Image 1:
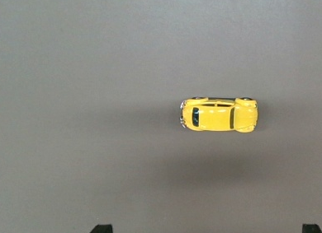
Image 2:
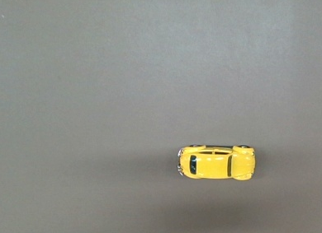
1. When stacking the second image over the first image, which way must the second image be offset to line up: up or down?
up
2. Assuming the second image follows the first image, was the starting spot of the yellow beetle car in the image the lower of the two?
no
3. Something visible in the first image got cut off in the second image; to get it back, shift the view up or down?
down
